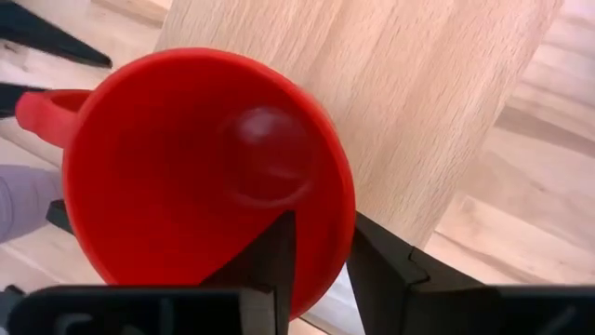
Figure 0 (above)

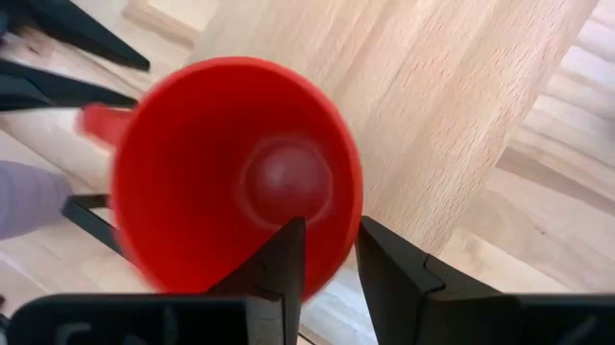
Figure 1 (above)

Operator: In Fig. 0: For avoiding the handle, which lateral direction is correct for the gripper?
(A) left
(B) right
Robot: B
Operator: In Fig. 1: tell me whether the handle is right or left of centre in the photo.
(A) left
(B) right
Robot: A
